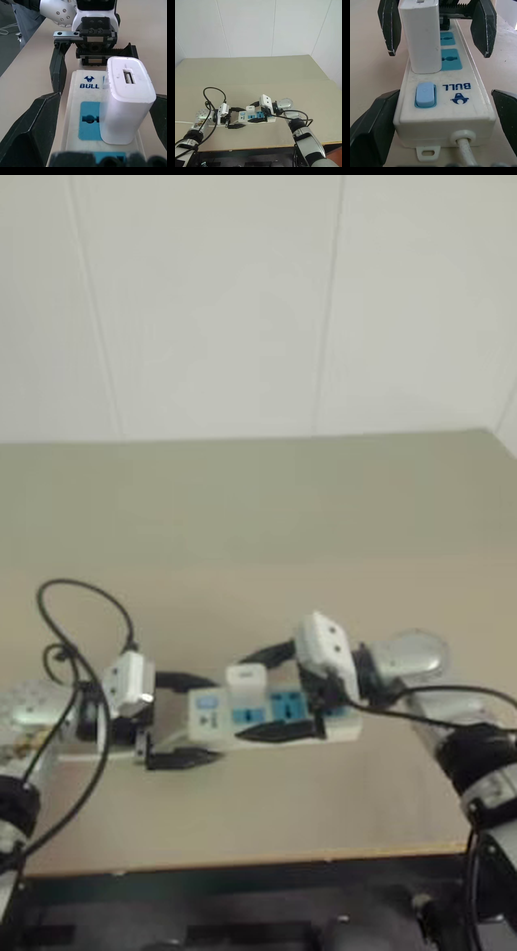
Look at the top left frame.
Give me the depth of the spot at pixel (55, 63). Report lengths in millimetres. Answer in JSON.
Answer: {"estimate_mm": 153}
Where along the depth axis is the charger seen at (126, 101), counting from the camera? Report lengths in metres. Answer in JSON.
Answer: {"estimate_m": 0.068}
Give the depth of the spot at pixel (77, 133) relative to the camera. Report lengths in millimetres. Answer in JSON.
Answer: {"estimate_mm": 106}
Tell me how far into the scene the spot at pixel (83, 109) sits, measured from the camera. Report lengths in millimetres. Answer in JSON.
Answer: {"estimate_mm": 121}
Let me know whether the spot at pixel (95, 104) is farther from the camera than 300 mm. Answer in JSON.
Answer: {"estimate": false}
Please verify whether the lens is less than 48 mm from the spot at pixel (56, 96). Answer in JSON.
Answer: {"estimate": false}
